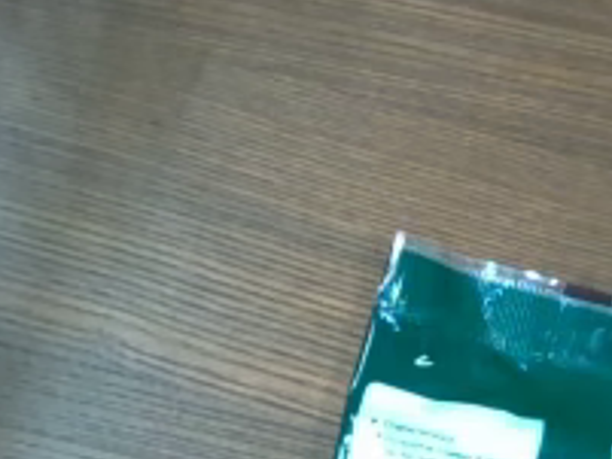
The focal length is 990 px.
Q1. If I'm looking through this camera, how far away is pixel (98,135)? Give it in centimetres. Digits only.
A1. 31.1

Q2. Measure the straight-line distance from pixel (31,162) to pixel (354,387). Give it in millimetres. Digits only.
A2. 121

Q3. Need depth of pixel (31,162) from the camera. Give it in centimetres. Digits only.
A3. 31.0

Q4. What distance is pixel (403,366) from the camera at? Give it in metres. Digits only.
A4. 0.282

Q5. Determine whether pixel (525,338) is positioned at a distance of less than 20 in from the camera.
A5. Yes

